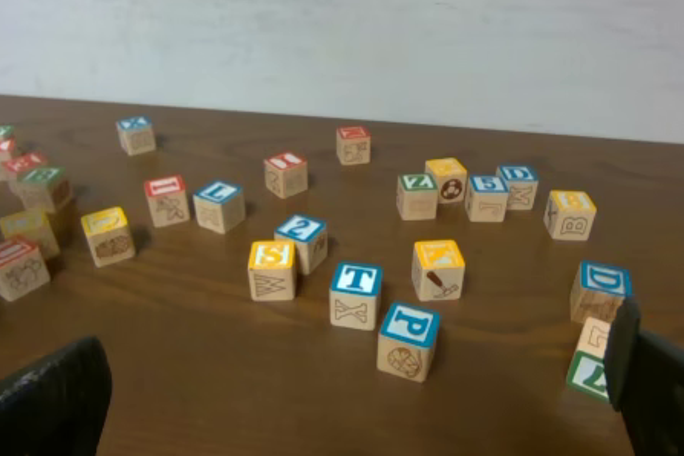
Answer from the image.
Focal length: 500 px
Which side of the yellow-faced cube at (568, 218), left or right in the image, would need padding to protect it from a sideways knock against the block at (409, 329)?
left
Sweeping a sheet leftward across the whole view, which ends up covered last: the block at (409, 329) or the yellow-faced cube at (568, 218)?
the block
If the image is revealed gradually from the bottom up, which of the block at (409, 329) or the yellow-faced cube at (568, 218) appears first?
the block
